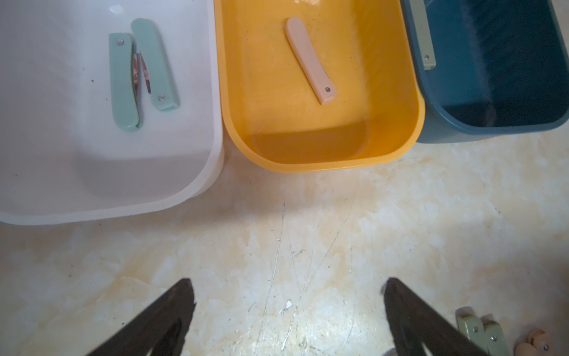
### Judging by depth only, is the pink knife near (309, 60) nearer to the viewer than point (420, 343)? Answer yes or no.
No

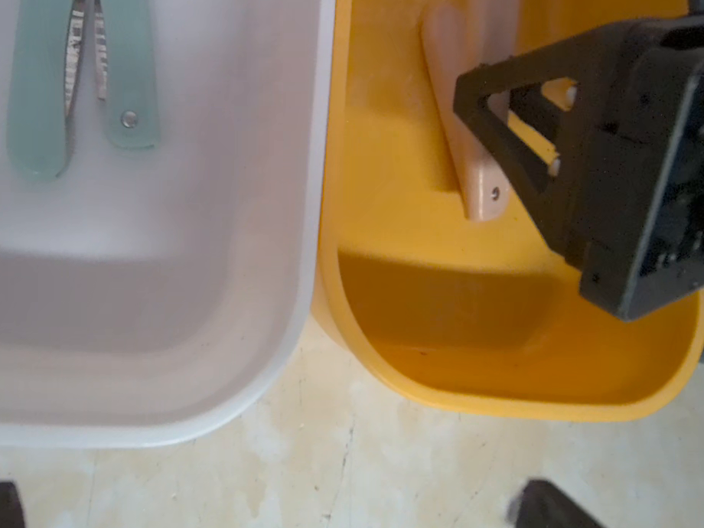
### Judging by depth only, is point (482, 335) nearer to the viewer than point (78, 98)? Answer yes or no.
No

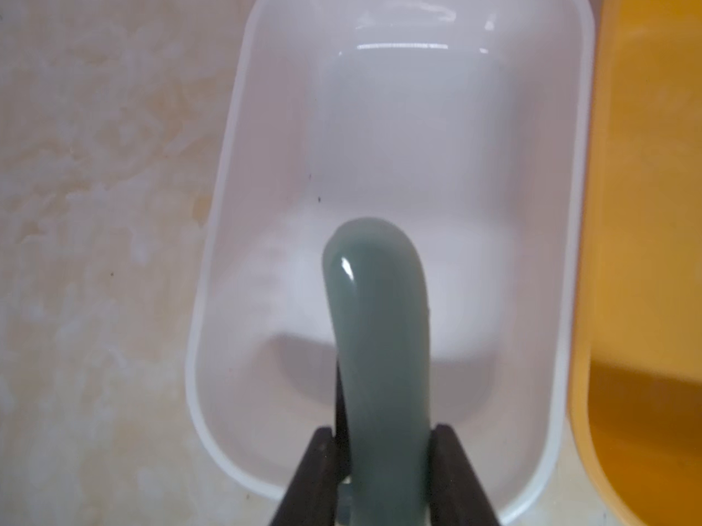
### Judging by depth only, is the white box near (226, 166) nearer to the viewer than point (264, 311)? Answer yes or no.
Yes

